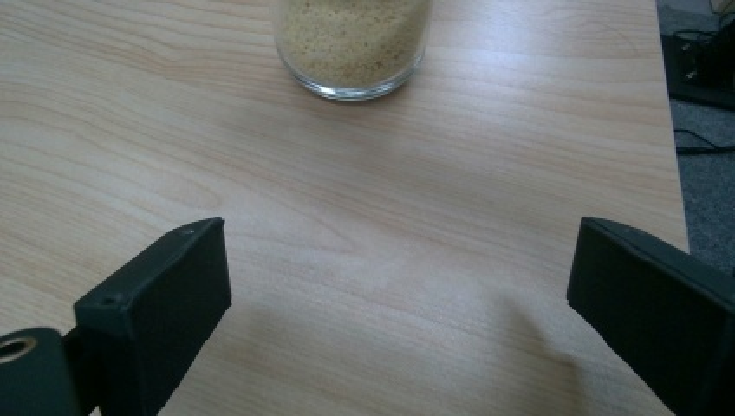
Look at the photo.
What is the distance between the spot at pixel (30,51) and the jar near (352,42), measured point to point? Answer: Around 14.9 centimeters.
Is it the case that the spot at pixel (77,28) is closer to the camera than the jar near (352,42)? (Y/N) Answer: N.
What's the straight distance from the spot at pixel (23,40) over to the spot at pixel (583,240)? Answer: Around 23.5 centimeters.
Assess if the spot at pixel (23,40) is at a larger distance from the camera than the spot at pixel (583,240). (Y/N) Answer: Y.
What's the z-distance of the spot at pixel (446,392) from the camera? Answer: Around 9.8 centimeters.
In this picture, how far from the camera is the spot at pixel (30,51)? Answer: Around 16.5 centimeters.
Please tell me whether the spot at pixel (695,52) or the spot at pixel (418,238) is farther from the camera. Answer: The spot at pixel (695,52).
